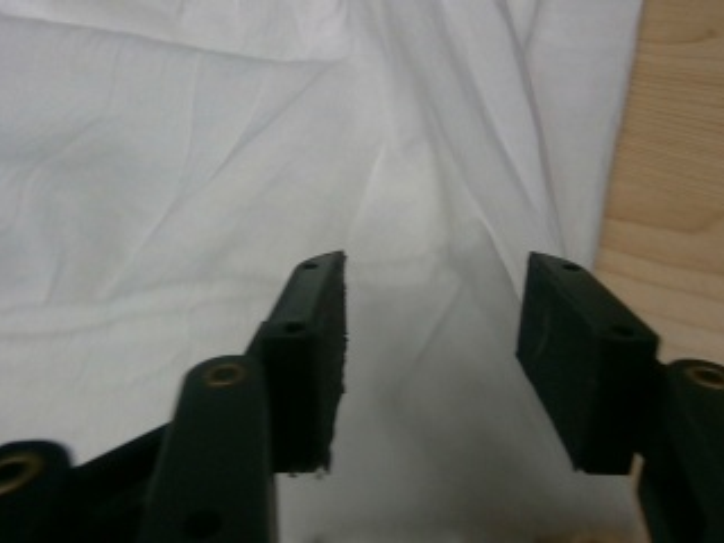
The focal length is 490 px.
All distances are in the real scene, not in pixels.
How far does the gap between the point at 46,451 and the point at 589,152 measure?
179mm

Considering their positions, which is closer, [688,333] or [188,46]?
[688,333]

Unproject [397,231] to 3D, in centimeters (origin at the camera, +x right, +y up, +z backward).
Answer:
(1.2, 1.4, -16.9)

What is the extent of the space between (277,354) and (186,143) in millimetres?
161

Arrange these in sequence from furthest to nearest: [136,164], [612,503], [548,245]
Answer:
1. [136,164]
2. [548,245]
3. [612,503]

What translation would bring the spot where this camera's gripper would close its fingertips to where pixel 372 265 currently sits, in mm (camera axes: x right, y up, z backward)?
(-11, 8, -54)

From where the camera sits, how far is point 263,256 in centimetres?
17.8

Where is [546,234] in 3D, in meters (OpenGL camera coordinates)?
(0.061, 0.012, -0.158)

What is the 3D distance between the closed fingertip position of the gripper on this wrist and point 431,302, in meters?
0.046

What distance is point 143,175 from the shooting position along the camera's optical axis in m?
0.203

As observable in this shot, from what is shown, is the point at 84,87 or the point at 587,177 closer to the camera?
the point at 587,177

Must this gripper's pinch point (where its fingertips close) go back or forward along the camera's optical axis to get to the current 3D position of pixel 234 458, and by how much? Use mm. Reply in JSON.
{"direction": "back", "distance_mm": 57}

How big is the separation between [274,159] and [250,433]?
0.496ft

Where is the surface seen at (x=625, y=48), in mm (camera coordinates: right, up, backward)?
(108, 92, -195)

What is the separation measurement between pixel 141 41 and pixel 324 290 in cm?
21.8

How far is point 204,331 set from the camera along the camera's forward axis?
171 millimetres

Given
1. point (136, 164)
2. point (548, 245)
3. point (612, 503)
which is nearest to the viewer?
point (612, 503)

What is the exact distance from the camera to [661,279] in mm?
149

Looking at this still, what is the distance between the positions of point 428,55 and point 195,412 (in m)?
0.182

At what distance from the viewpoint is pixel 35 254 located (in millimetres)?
192

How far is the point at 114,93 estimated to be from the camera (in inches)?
9.04

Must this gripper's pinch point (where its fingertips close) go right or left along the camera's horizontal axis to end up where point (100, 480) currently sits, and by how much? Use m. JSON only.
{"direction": "left", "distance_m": 0.047}

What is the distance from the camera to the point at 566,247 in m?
0.158

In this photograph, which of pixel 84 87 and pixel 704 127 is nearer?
pixel 704 127

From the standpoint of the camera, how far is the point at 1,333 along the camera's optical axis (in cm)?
18.3

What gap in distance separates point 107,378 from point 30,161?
115mm

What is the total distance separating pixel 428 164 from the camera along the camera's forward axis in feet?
0.585
